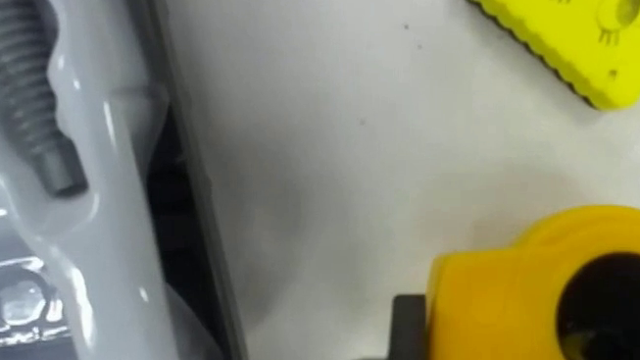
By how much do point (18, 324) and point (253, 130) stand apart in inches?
3.02

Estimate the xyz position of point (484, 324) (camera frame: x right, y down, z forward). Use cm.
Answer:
(3.7, 3.2, 15.5)

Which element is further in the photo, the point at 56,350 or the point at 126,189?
the point at 56,350

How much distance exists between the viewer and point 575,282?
15.4 centimetres

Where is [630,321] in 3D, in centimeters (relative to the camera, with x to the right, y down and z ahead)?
(7.0, 3.2, 15.2)

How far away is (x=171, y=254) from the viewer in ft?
0.504

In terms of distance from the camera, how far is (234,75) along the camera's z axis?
196mm

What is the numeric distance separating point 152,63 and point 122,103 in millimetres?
11

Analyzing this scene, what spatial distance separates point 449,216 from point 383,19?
54 mm

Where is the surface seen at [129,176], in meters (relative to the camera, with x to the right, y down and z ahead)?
(-0.036, 0.000, 0.148)

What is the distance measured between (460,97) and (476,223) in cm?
3.4

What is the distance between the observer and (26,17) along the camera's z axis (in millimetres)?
149

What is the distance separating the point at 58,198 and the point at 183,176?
0.024m

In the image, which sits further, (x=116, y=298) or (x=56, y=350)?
(x=56, y=350)

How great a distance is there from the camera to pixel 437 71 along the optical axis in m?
0.189

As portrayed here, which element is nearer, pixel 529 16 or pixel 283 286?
pixel 529 16

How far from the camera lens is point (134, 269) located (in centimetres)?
14.9

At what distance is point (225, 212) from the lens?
199mm

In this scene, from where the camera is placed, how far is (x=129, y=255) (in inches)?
5.84

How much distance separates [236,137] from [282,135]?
0.012 meters

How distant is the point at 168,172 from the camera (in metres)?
0.155
